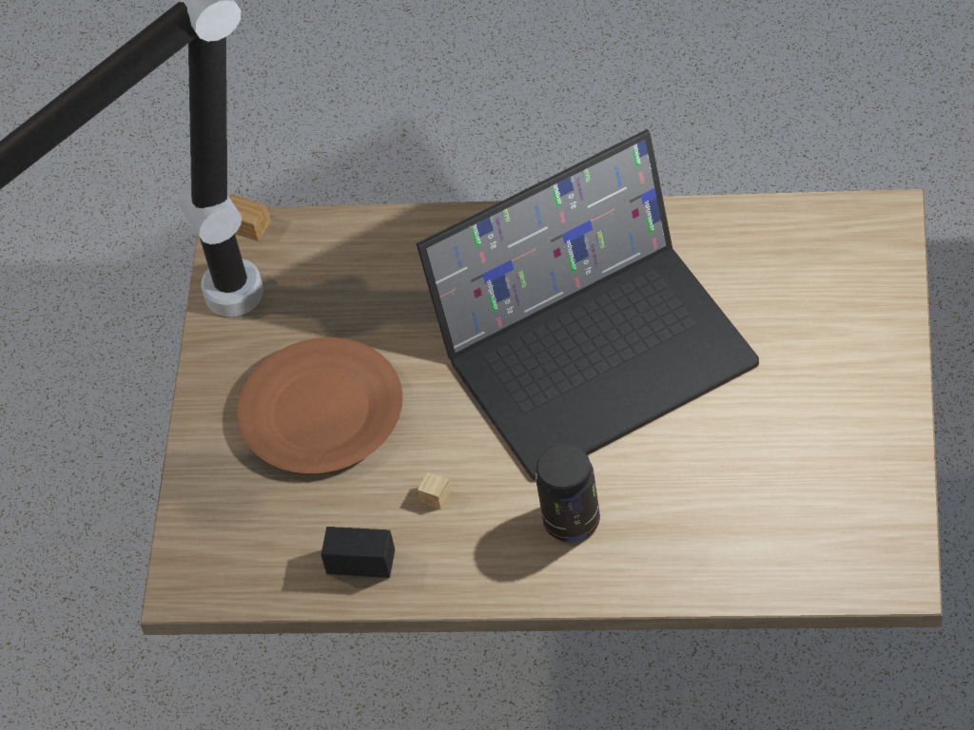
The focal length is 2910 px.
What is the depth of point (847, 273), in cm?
388.2
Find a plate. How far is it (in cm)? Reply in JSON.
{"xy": [320, 405], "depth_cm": 384.3}
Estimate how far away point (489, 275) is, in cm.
379.5
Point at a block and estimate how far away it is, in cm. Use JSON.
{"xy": [251, 217], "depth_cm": 400.6}
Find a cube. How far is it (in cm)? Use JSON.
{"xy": [434, 490], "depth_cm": 371.1}
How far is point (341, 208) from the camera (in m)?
4.047
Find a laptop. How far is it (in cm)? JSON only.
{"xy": [578, 308], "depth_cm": 388.0}
